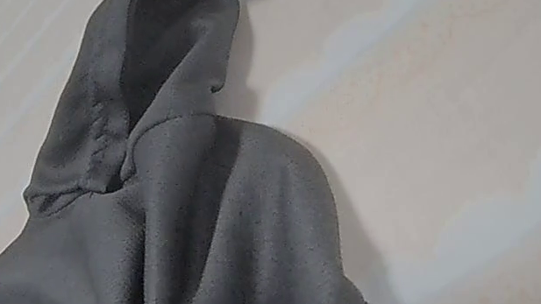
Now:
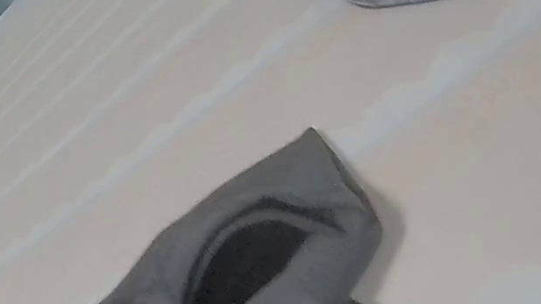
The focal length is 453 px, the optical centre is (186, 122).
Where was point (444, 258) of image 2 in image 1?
[249, 73]
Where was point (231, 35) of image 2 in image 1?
out of view
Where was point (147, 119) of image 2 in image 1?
[70, 35]
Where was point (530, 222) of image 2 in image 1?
[304, 39]
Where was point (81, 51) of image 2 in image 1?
out of view
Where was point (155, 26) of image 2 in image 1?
out of view
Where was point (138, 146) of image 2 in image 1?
[63, 56]
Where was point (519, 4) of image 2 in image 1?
out of view
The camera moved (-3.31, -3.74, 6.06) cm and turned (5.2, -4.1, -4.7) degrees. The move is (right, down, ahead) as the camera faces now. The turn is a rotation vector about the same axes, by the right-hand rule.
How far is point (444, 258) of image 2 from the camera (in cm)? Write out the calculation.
In image 1: (249, 73)
Lens distortion: too large to triangulate
Depth by eye ≈ 11.1 cm
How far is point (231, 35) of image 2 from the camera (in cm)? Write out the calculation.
In image 1: out of view, so can't triangulate
Depth by eye ≈ 25.1 cm
